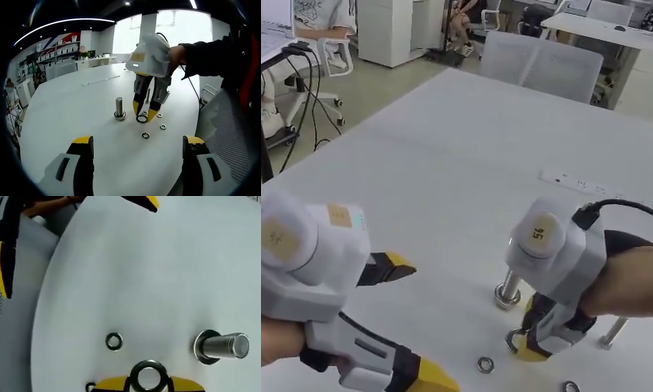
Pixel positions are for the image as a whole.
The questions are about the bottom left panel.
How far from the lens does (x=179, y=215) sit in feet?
0.658

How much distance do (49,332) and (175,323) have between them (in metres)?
0.155

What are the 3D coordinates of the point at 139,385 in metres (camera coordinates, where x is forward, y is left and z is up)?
(0.111, -0.007, -0.086)

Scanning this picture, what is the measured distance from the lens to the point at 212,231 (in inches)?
7.17

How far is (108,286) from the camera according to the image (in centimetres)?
16.4

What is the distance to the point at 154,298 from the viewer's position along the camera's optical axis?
0.152m

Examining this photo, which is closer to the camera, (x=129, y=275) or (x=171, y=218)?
(x=129, y=275)

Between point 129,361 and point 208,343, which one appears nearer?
point 208,343

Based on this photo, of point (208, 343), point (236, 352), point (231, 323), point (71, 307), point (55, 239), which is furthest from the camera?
point (55, 239)

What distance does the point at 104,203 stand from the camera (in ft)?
0.780

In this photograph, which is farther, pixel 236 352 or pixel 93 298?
pixel 93 298

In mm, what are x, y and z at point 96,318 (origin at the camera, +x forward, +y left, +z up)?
(152, 39, -27)

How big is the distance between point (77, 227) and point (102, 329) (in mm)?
188

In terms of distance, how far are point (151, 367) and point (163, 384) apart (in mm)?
20

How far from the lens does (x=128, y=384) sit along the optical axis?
0.290ft

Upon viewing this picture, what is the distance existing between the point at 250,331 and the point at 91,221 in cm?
29.6

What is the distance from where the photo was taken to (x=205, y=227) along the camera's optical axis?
0.610ft

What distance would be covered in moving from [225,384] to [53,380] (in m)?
0.210

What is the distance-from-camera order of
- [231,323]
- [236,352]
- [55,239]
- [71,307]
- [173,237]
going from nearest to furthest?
[236,352] → [231,323] → [71,307] → [173,237] → [55,239]

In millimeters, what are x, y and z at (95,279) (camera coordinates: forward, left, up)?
(171, 44, 19)

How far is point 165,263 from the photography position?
166mm

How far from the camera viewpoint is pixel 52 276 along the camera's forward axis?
185 millimetres

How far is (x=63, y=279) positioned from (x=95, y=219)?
122mm
